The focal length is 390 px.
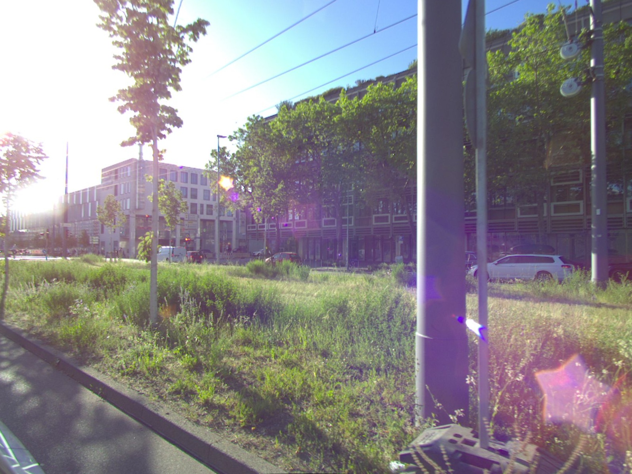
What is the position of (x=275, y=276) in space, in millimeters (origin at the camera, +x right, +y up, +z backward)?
(-1793, -1666, -17181)

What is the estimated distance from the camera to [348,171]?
35.4 metres

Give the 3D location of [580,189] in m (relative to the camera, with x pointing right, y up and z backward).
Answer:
(24.87, 4.34, -37.34)

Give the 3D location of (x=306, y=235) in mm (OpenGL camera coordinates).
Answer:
(-1301, 165, -51227)

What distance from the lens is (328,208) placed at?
43.7 meters

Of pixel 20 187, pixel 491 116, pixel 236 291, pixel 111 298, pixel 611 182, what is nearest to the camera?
pixel 491 116

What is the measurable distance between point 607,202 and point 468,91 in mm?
37110

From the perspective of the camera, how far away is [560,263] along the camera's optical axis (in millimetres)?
17970

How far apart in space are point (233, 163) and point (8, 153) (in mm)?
37029

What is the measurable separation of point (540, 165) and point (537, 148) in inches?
51.7

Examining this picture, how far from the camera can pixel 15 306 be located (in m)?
8.73

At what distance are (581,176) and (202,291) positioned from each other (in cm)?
3409

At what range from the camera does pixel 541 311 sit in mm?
7602

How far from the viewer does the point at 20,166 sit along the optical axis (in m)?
12.7

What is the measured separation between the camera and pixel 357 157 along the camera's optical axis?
33087 mm

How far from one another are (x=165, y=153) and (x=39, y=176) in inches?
403

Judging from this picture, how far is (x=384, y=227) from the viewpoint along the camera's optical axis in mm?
43465

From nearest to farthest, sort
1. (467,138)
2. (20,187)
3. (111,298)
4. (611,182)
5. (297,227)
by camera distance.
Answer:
1. (467,138)
2. (111,298)
3. (20,187)
4. (611,182)
5. (297,227)

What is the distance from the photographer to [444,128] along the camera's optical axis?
2.87 m

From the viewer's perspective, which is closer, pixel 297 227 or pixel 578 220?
pixel 578 220

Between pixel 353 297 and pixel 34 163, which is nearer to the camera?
pixel 353 297

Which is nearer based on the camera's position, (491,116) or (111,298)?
(491,116)

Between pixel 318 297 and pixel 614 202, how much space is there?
31.5 m
